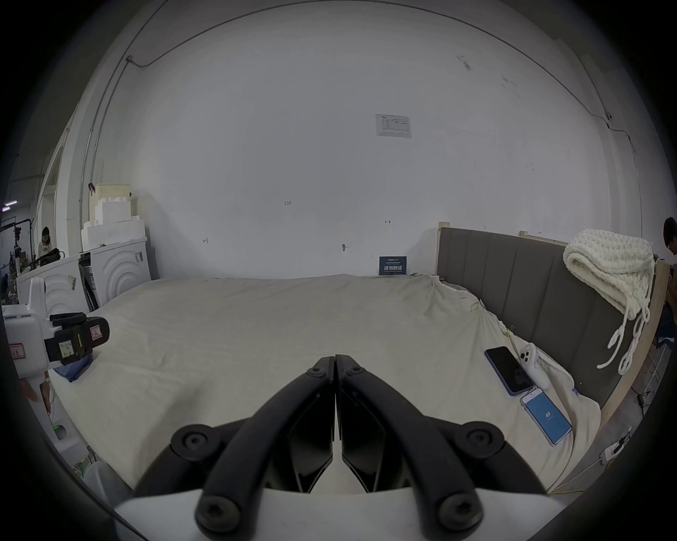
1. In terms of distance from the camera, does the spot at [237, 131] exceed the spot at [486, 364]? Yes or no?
Yes
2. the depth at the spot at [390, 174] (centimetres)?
~110.9 centimeters
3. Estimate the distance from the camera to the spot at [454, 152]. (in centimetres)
~104.7 centimeters
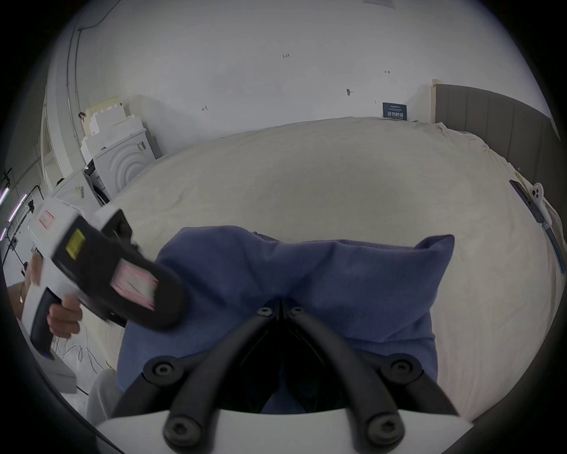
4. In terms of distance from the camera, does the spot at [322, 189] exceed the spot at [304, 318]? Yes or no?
Yes
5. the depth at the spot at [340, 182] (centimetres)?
~24.4 centimeters
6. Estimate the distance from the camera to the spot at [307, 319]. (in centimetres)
~7.6 centimeters
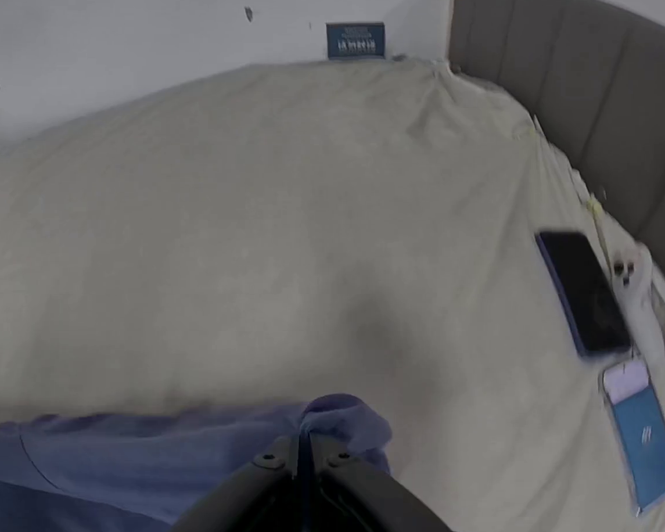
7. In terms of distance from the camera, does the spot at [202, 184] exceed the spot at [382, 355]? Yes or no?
Yes
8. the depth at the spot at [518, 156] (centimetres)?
~45.0 centimeters
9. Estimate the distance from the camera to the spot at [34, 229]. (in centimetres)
~40.9 centimeters
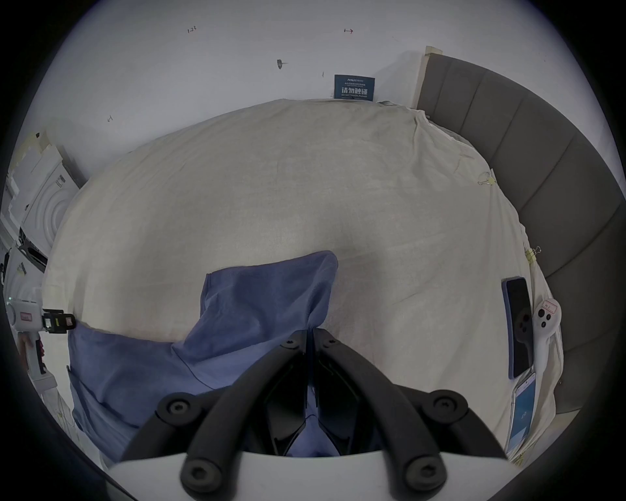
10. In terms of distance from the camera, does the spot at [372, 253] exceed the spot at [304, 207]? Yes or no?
No
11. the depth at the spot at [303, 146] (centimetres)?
~36.0 centimeters
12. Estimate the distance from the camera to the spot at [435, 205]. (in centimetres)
~26.0 centimeters
